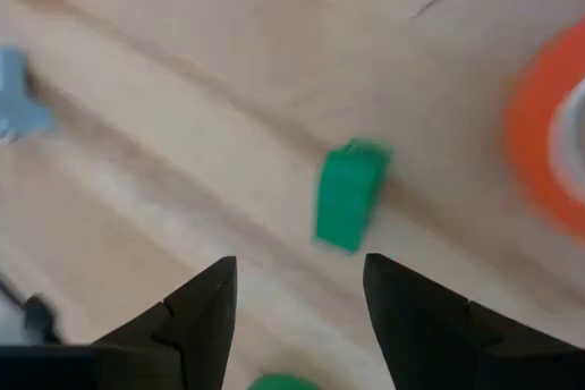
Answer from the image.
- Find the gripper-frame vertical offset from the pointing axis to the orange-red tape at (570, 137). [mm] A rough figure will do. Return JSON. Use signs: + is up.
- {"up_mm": 40}
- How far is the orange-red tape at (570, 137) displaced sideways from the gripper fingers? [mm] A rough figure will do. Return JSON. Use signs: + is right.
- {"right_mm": 65}
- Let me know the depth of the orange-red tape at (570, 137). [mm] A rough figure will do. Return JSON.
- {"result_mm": 90}
